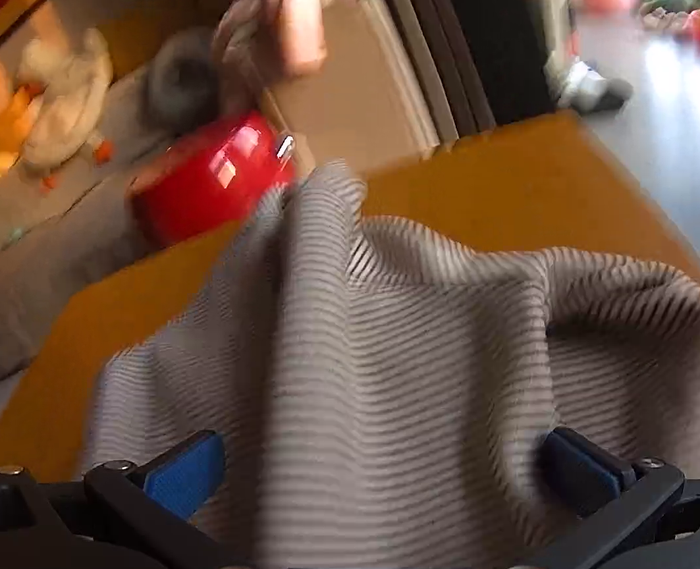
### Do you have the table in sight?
Yes

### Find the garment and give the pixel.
(409, 346)

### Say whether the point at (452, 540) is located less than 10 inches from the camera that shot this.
Yes

